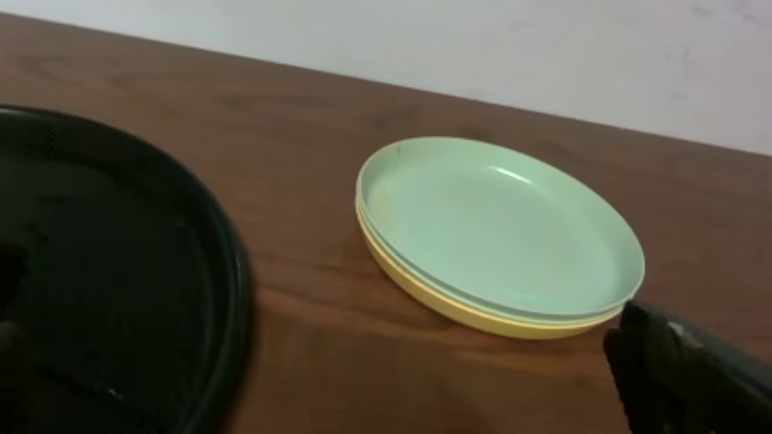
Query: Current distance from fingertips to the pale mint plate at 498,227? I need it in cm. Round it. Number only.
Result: 35
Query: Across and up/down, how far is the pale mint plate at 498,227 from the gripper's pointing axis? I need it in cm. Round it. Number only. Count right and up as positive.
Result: [13, -15]
